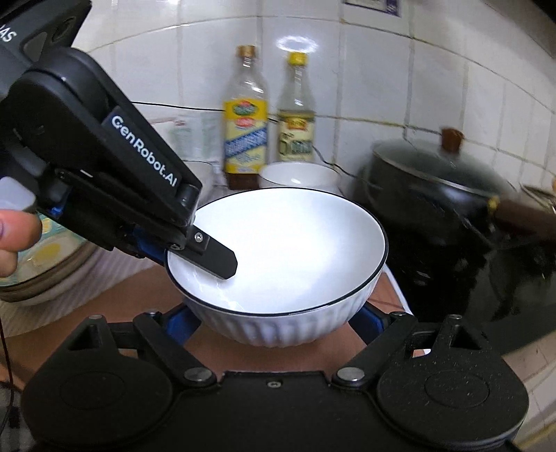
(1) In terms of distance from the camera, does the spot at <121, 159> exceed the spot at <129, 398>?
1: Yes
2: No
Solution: 1
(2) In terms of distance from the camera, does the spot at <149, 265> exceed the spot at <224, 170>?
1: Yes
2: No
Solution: 2
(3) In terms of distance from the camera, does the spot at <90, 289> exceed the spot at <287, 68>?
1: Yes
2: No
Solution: 2
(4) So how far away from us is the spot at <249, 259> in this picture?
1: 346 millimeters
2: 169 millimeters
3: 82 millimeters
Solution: 2
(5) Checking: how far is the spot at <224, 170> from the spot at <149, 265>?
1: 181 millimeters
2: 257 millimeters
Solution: 2
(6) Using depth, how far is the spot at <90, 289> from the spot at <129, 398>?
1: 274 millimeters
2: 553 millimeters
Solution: 1
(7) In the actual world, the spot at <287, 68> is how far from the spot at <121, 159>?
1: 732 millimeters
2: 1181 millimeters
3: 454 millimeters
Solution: 3
